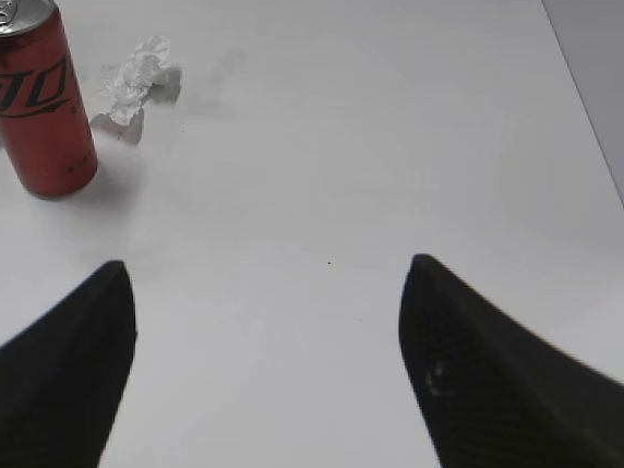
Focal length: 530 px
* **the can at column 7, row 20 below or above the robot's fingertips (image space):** above
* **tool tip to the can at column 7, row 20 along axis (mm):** 194
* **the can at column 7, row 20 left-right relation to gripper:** left
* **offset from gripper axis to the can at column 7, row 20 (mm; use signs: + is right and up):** -133, 38
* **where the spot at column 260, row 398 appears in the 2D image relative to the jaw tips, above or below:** below
